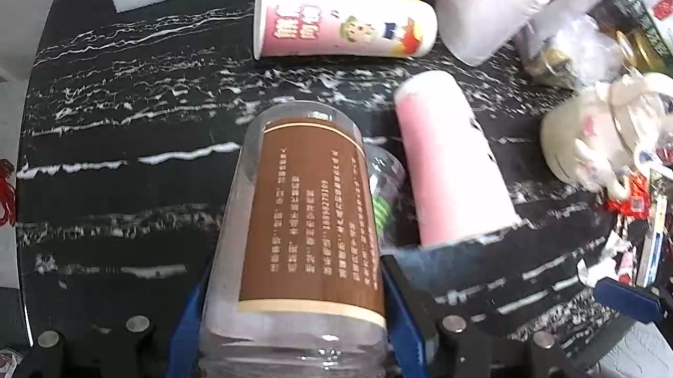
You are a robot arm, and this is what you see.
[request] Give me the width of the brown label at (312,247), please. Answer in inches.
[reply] approx. 1.6 inches
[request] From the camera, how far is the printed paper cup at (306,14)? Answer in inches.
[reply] approx. 9.2 inches
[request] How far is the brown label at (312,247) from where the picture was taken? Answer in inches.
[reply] approx. 3.5 inches
